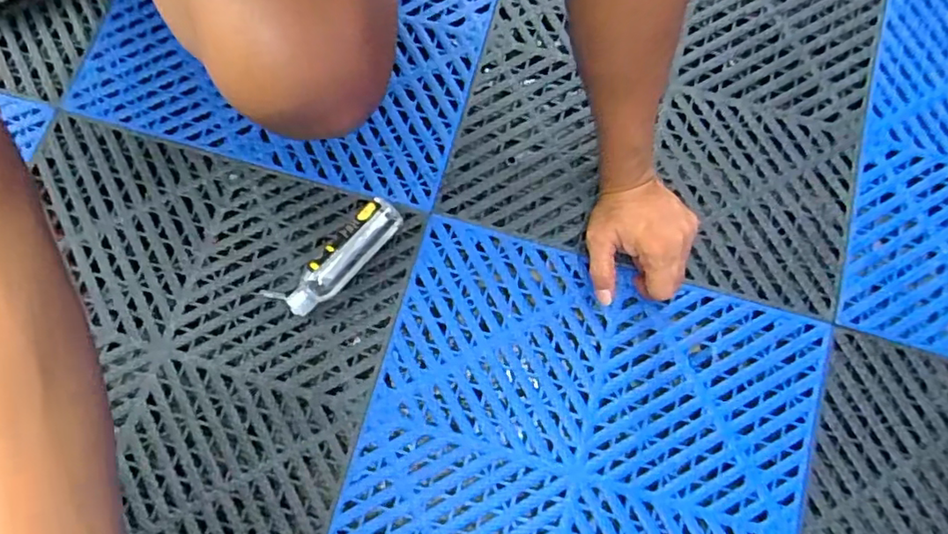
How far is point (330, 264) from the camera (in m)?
0.536
